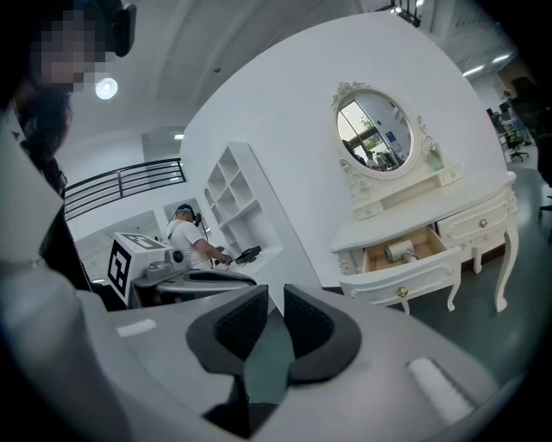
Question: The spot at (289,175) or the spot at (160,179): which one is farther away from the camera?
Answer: spot at (160,179)

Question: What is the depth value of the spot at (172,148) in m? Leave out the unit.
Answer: 2.57

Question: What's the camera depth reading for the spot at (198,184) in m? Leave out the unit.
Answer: 2.28

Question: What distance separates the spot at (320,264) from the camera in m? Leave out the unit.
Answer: 1.26

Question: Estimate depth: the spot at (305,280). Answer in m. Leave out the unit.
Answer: 1.26

